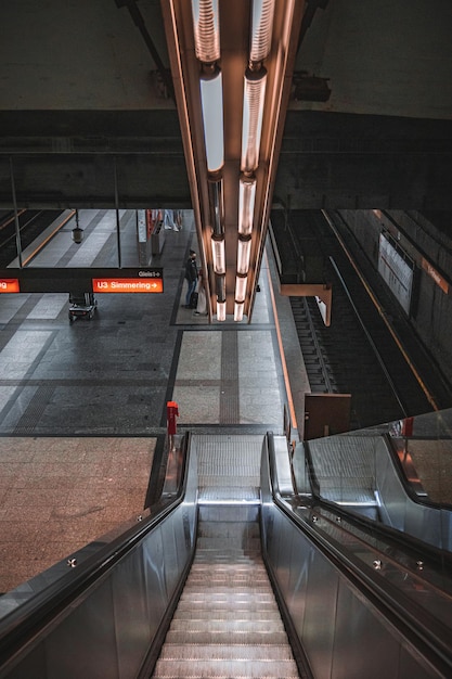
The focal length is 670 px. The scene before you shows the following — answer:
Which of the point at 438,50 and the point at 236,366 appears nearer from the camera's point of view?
the point at 438,50

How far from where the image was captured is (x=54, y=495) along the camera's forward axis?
8.27 m

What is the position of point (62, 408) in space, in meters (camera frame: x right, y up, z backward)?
(-2.60, -1.09, -10.62)

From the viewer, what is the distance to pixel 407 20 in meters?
5.15

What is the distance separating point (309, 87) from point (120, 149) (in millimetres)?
3563

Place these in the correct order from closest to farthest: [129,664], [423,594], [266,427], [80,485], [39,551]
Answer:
1. [423,594]
2. [129,664]
3. [39,551]
4. [80,485]
5. [266,427]

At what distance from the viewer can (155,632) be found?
151 inches

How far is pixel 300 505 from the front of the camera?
5742mm

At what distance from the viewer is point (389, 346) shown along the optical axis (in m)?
13.0

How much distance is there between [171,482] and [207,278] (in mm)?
2233

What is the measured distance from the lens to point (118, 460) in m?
9.14

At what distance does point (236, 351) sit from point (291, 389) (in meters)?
1.82

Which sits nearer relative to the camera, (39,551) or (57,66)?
(57,66)

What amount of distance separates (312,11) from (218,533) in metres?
5.90

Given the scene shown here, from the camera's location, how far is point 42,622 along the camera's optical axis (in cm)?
212

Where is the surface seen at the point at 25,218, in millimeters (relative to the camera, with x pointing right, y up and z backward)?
(-6642, 4003, -22188)

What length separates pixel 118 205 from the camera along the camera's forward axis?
9.28 meters

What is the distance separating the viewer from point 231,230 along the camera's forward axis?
555 centimetres

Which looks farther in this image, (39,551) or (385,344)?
(385,344)

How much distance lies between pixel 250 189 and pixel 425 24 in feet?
7.02

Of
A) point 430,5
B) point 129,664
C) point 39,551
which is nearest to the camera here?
point 129,664

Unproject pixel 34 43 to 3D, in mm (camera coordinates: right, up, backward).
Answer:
(-1577, 2429, -5508)

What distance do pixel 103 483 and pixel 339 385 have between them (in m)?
4.98
